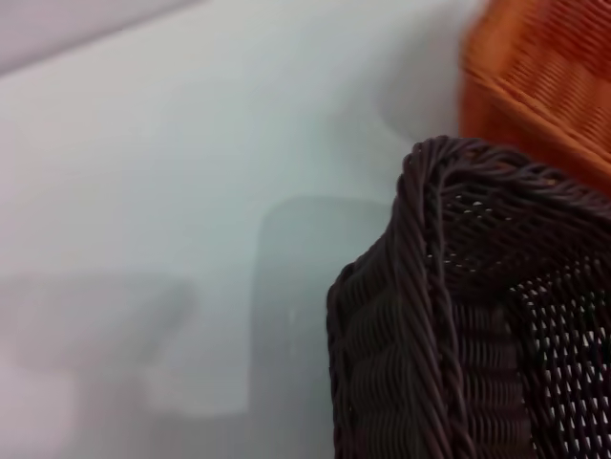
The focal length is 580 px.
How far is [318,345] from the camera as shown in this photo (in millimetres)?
348

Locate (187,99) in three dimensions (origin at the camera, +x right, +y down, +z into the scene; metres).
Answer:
(-0.080, -0.095, 0.420)

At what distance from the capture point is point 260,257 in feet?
1.20

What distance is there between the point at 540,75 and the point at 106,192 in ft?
1.16

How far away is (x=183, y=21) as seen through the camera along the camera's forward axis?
0.45 metres

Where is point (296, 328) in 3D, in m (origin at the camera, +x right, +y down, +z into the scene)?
(-0.002, 0.058, 0.350)

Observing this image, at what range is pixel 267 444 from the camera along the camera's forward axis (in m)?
0.32

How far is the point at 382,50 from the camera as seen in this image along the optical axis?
46.6 centimetres

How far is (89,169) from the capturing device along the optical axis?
1.255 ft

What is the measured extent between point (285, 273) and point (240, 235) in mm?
38

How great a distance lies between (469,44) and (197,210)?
19.5 centimetres

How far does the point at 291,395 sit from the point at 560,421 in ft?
0.51

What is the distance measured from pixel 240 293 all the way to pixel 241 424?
7.6cm

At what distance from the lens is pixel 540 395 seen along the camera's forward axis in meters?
0.34

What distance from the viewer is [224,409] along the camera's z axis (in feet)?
1.06

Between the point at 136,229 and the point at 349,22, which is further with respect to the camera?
the point at 349,22

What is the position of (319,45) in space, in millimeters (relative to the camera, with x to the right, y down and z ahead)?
(16, -147, 459)

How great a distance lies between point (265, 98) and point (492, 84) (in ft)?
0.54

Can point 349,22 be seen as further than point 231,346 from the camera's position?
Yes

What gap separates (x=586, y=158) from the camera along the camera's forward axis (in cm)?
33.5

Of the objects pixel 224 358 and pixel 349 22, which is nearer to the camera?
pixel 224 358
